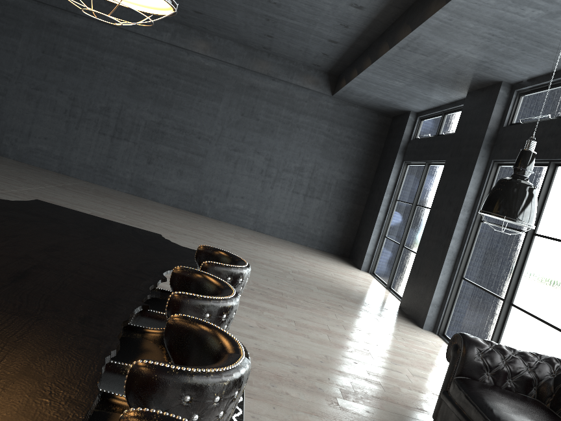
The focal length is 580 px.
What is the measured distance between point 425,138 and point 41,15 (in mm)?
9542

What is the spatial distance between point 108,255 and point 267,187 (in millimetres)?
11618

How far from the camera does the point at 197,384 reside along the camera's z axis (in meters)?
1.34

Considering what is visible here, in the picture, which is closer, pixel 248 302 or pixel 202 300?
pixel 202 300

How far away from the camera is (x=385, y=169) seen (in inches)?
543

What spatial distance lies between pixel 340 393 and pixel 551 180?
3.78 metres

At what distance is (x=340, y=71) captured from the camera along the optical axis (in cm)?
1374

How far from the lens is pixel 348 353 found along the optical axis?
238 inches

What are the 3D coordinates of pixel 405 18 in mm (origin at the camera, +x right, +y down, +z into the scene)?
(1751, -2688, 8023)

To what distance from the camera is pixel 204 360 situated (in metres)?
1.67

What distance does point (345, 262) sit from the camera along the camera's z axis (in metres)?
13.8

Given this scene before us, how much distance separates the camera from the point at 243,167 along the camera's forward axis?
14.5 metres

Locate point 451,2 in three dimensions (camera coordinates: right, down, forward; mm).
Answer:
(1786, -2165, 5967)

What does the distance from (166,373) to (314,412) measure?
3119 mm

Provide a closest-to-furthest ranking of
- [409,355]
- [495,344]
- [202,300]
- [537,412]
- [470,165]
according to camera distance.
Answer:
1. [202,300]
2. [537,412]
3. [495,344]
4. [409,355]
5. [470,165]

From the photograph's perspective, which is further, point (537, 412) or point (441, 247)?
point (441, 247)

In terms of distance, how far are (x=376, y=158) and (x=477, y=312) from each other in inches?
301

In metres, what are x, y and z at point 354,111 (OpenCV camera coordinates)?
(1.87, -2.52, 14.58)

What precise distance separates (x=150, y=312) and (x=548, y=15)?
4861 millimetres

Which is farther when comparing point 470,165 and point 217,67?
point 217,67

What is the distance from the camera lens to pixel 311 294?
8.61 meters

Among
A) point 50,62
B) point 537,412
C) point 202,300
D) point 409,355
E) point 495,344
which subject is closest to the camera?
point 202,300

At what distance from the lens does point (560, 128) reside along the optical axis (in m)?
6.63
